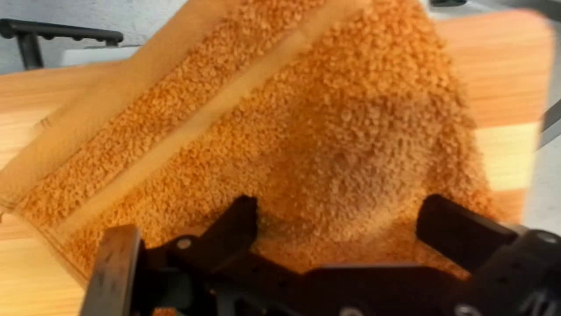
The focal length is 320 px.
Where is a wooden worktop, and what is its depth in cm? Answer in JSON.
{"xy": [504, 154], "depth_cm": 14.9}
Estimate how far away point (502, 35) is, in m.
0.132
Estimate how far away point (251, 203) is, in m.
0.134
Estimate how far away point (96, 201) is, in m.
0.140
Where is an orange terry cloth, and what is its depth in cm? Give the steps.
Pixel: (271, 145)
Opposite edges: (28, 145), (474, 135)
Size in the image = √((474 - 28)² + (145 - 135)²) = 446 px
Physical size ≈ 18.2 cm
Depth = focal length × physical size / size in the image = 320 × 18.2 / 446 = 13.1 cm
